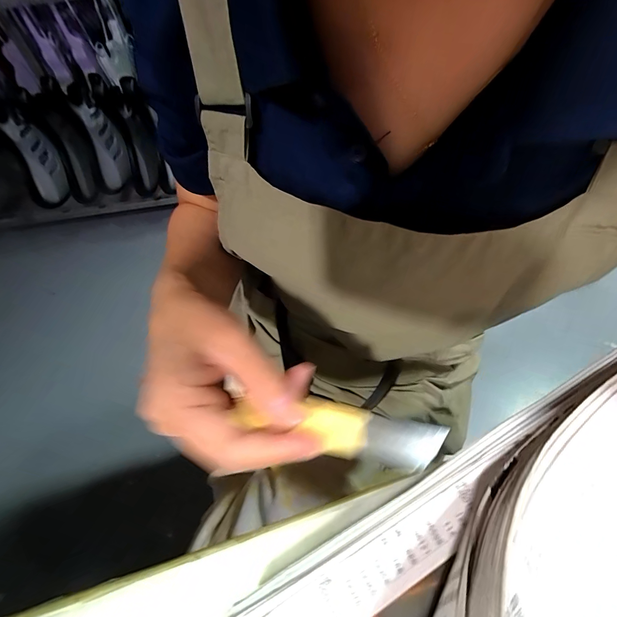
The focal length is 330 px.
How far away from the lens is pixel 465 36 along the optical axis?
0.442 ft

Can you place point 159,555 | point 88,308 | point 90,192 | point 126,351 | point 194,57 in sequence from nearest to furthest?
point 194,57 < point 159,555 < point 90,192 < point 88,308 < point 126,351

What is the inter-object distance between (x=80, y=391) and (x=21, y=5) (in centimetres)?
158.8

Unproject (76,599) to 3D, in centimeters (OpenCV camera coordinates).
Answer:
(-12.2, 15.3, 17.3)

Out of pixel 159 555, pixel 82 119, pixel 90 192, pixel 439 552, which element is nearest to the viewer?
pixel 439 552

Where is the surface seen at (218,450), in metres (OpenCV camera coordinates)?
(-0.039, 0.062, 0.143)

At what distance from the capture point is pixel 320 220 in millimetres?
182

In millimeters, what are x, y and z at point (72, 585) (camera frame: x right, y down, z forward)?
(-543, 637, 756)

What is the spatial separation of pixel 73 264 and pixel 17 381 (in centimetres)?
50.2

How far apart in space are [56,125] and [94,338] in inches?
33.52

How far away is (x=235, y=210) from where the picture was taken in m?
0.228

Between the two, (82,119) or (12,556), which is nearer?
(82,119)

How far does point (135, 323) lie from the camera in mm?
1705

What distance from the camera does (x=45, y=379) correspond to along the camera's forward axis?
1322 millimetres

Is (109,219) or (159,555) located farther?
(109,219)

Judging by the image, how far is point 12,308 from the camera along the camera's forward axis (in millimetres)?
1184

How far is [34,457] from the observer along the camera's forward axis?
4.530 ft

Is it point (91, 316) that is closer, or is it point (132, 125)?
point (132, 125)

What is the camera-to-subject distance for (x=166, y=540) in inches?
34.22

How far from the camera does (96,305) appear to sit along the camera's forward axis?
1.489 m

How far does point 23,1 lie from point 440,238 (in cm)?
202.9

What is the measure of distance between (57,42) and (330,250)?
1.928 meters

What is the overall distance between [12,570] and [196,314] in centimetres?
183.4
